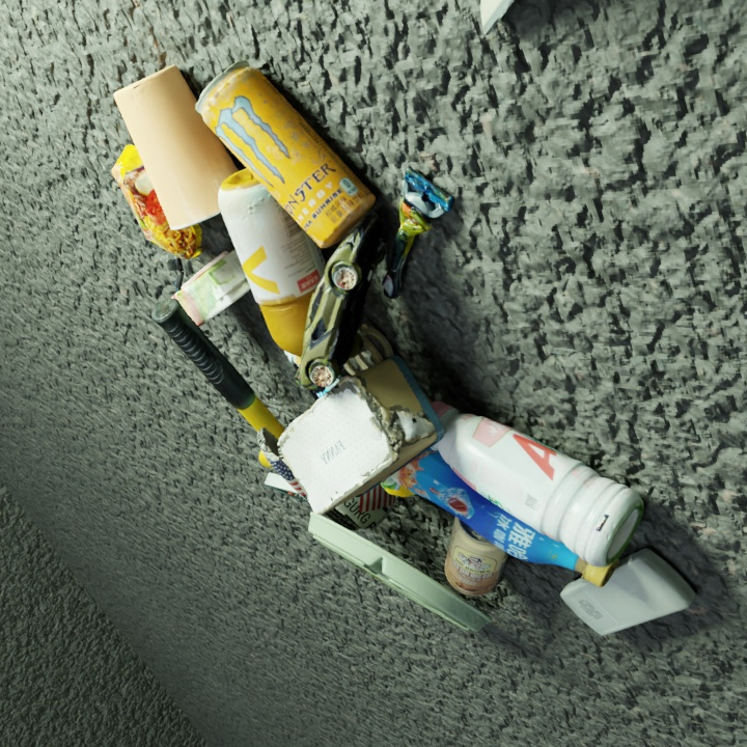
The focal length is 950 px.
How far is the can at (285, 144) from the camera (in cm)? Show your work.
Endpoints: (215, 77), (352, 227)
Actual size: about 15.6 cm
Size in pixels = sqrt((352 - 215)^2 + (227 - 77)^2) = 203 px
Depth = focal length * actual size / size in pixels = 950 * 15.6 / 203 = 73.0 cm
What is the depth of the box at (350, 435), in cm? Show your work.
Endpoints: (291, 470), (424, 394)
Actual size: about 13.6 cm
Size in pixels = sqrt((424 - 291)^2 + (470 - 394)^2) = 153 px
Depth = focal length * actual size / size in pixels = 950 * 13.6 / 153 = 84.4 cm
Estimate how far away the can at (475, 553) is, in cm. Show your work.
Endpoints: (447, 547), (498, 582)
Actual size: about 6.0 cm
Size in pixels = sqrt((498 - 447)^2 + (582 - 547)^2) = 62 px
Depth = focal length * actual size / size in pixels = 950 * 6.0 / 62 = 91.9 cm
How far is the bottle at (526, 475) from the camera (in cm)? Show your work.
Endpoints: (433, 404), (641, 513)
Actual size: about 19.3 cm
Size in pixels = sqrt((641 - 433)^2 + (513 - 404)^2) = 235 px
Depth = focal length * actual size / size in pixels = 950 * 19.3 / 235 = 78.0 cm
